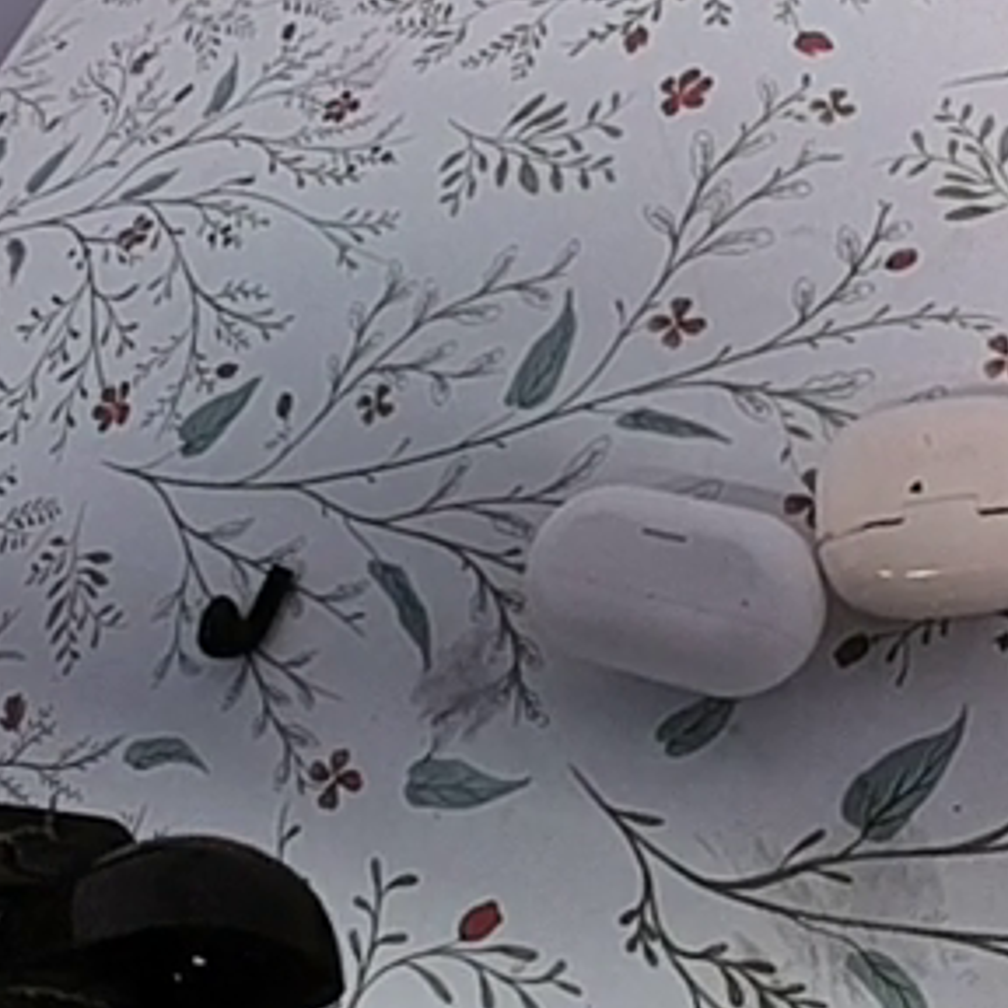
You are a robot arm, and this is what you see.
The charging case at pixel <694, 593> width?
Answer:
3.7 cm.
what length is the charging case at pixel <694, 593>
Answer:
6.5 cm.
